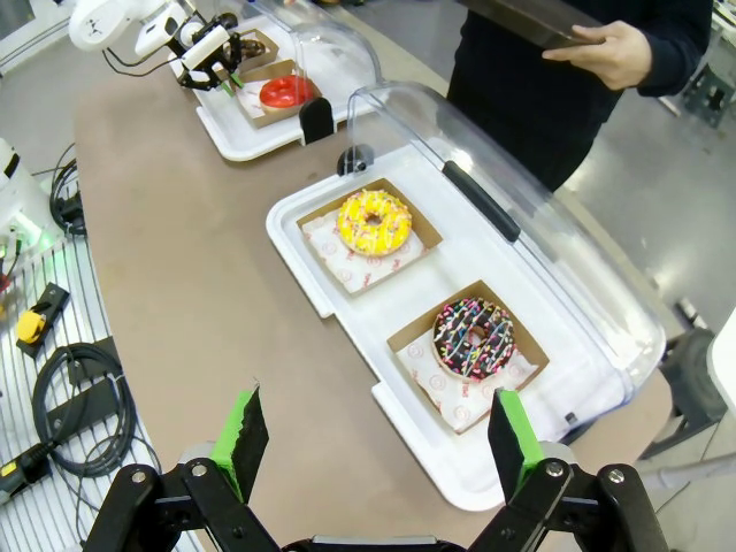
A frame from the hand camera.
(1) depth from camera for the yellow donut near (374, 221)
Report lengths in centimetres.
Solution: 52.7 centimetres
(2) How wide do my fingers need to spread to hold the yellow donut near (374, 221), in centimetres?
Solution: 9.4 centimetres
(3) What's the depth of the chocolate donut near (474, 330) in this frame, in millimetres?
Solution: 448 millimetres
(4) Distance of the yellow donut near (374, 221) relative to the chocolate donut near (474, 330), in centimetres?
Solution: 18.8 centimetres
